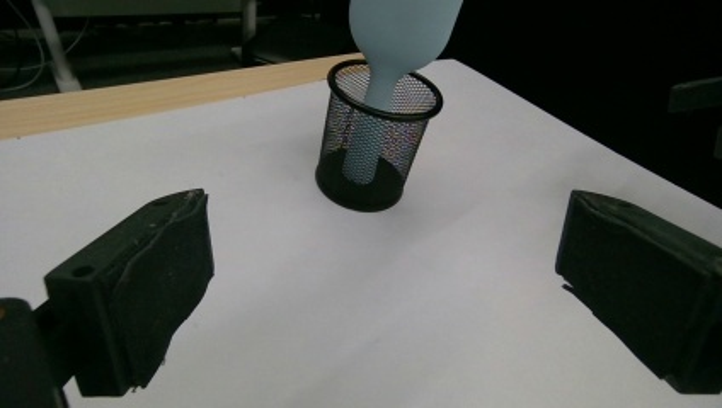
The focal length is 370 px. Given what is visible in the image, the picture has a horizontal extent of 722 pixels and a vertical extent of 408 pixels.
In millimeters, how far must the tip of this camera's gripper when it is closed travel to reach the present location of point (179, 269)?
60

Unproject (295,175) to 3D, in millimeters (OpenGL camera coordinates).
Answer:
(-59, 26, -337)

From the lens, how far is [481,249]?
12.57 inches

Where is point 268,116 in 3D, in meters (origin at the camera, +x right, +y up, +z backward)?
(-0.099, 0.094, -0.395)

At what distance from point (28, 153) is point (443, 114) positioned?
0.42 metres

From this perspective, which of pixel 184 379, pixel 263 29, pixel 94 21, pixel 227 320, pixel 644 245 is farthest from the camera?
pixel 94 21

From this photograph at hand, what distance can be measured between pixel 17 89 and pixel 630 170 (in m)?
1.83

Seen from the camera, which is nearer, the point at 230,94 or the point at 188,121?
the point at 188,121

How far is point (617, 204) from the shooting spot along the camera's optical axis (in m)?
0.08

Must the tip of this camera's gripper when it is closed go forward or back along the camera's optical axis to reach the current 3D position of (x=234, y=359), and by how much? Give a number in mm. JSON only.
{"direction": "forward", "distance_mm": 101}

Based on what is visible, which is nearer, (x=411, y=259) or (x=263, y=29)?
(x=411, y=259)

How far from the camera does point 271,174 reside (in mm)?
333

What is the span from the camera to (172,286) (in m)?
0.07

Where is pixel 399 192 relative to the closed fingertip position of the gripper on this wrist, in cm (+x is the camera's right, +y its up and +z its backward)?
(2.4, 1.2, -21.7)

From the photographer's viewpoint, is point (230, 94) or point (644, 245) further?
point (230, 94)

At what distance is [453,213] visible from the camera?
13.57 inches

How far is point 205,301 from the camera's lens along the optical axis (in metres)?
0.23

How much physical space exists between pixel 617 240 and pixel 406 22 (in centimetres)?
20.7

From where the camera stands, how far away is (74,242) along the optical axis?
24.3 centimetres

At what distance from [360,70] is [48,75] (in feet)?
5.51

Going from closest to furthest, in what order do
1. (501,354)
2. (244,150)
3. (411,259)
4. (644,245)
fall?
1. (644,245)
2. (501,354)
3. (411,259)
4. (244,150)

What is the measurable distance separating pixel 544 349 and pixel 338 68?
25.9 centimetres

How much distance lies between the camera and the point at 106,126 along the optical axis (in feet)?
1.09

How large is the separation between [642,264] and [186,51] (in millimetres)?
2062

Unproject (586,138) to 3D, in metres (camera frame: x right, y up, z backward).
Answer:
(0.323, 0.094, -0.526)

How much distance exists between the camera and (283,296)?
248mm

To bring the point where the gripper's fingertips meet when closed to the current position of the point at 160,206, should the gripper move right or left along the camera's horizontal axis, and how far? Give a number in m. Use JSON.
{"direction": "left", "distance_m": 0.053}
